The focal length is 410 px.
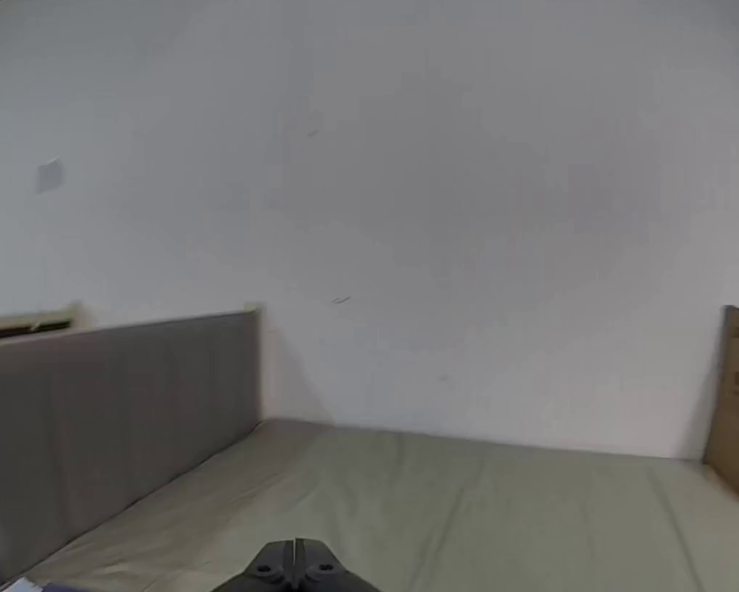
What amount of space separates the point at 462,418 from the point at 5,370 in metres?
1.14

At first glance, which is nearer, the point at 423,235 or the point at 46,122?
the point at 423,235

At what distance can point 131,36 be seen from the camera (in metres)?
1.40

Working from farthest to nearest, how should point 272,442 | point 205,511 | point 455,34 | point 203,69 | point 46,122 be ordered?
point 46,122
point 203,69
point 455,34
point 272,442
point 205,511

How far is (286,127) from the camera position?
1281 mm

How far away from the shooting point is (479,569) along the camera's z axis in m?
0.54

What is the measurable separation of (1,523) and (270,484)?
54.9 cm

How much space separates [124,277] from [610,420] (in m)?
1.77

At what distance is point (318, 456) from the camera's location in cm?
97.8

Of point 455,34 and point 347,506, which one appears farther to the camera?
point 455,34

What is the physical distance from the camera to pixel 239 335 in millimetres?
1101

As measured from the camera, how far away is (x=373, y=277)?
1.24m

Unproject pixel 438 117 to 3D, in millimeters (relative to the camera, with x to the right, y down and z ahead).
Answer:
(222, -546, 1198)

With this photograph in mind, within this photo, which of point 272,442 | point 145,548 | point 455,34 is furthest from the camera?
point 455,34

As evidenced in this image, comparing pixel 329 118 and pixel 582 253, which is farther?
pixel 329 118

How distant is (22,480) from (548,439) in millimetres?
1291

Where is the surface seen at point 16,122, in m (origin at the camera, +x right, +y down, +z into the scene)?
(-1.785, -1.061, 1.544)

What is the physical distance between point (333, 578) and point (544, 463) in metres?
1.10

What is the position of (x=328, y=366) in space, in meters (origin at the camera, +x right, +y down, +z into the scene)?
(-0.126, 0.217, 1.260)

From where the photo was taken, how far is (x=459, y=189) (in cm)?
119.1

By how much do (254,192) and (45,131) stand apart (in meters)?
1.26

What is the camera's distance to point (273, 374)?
1.29 metres

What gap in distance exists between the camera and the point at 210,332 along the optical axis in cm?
95.2
